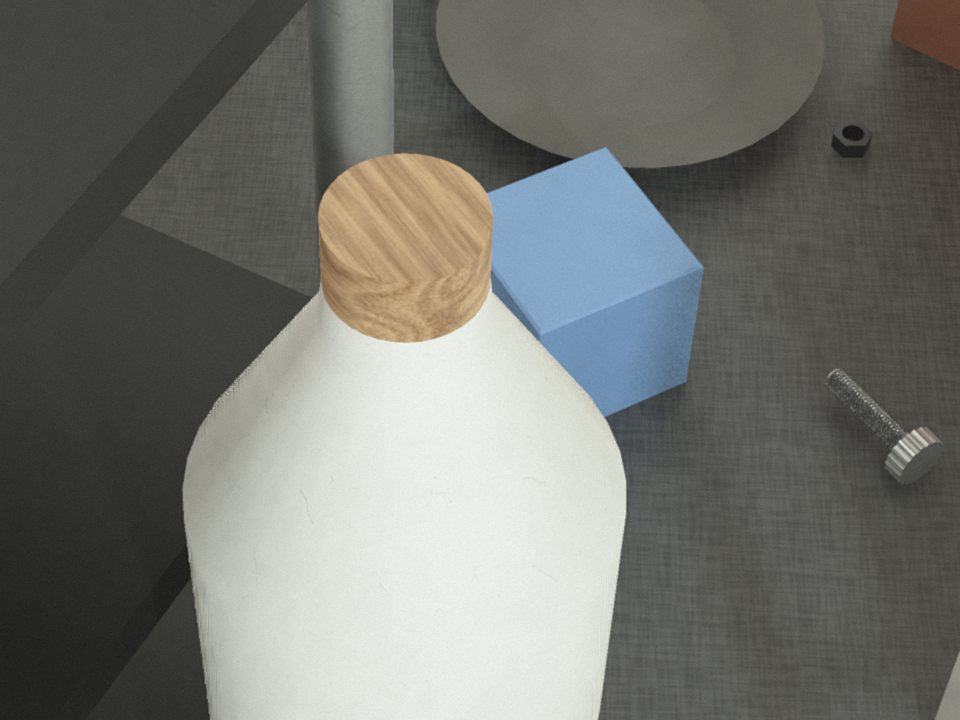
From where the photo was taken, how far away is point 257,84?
0.847 metres

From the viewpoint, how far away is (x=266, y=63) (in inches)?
33.63

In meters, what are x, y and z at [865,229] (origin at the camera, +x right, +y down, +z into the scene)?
(0.139, -0.047, 0.808)

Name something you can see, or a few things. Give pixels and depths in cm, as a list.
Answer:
- nut (854, 133): 83.5 cm
- block (597, 278): 70.9 cm

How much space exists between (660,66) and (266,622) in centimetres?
47.4

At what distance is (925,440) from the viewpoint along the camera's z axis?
724mm

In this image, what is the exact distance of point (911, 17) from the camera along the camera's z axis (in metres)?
0.858

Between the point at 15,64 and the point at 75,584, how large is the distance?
0.140m

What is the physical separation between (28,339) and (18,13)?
0.140 m

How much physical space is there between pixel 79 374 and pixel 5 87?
0.141m

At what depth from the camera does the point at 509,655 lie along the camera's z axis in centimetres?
42.1

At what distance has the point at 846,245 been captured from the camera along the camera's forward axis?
80.3cm

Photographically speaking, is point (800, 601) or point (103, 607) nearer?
point (103, 607)

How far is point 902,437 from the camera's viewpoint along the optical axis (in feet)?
2.403

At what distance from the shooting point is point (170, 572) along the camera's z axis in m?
0.531

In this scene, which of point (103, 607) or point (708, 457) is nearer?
point (103, 607)

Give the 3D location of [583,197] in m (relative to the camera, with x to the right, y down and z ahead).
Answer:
(0.034, -0.053, 0.731)

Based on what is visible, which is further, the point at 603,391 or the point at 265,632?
the point at 603,391
